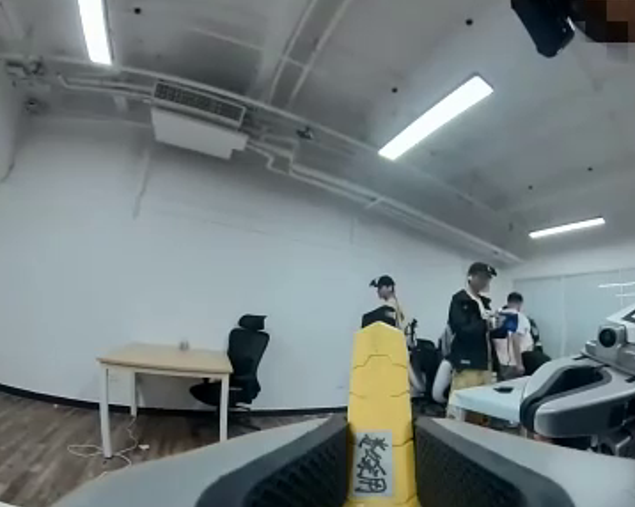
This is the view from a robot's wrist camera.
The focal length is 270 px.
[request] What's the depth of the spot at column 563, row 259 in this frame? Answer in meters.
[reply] around 3.774 meters
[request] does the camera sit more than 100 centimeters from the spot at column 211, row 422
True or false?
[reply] true
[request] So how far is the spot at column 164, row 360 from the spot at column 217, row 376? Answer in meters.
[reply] around 0.478 meters
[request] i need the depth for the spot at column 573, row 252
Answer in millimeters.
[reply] around 3602 millimeters
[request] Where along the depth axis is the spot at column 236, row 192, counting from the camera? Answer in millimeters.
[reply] around 3241 millimeters
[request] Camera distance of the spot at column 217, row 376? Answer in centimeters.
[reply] around 188.1 centimeters
